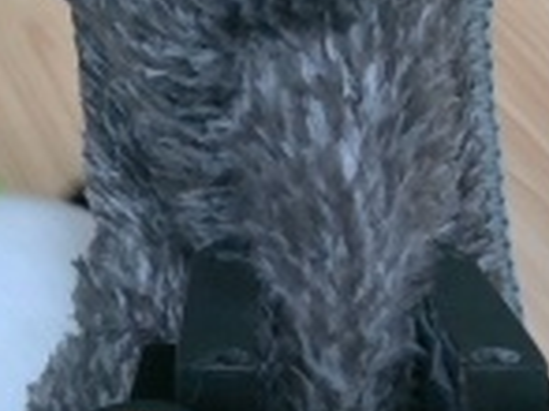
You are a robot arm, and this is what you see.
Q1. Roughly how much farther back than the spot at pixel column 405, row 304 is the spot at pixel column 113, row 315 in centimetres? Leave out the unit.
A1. 2.3

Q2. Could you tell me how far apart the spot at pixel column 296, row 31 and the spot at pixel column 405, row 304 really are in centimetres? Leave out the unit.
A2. 3.2

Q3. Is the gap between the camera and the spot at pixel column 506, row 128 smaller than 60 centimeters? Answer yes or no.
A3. yes

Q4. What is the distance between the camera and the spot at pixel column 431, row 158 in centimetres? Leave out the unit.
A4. 9.4

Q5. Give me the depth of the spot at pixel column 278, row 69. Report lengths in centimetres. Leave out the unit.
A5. 9.1

